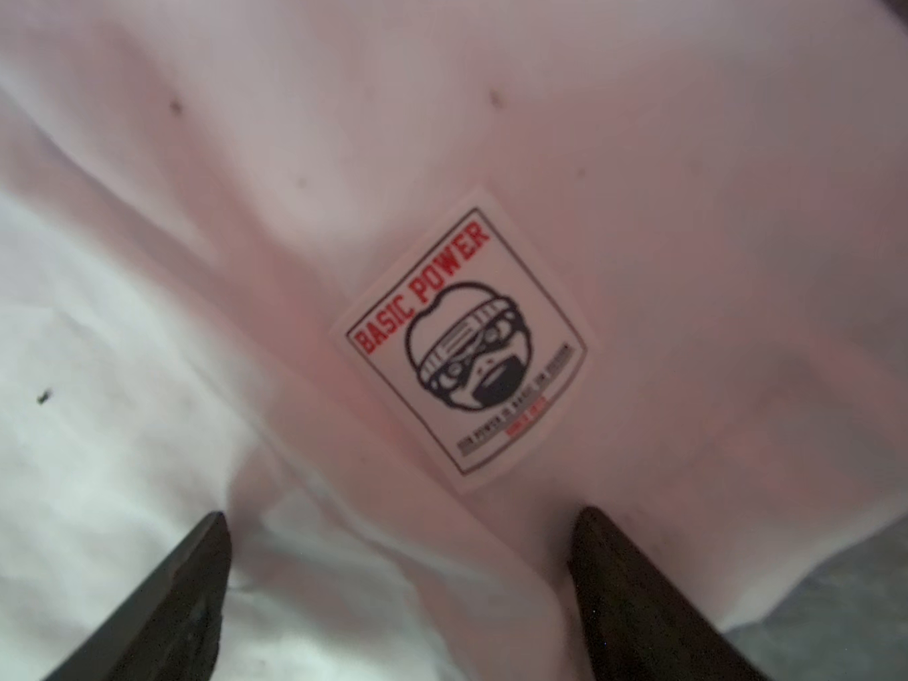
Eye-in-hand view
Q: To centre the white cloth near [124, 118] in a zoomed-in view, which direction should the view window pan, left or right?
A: left
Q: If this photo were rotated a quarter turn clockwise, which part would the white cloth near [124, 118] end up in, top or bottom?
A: top
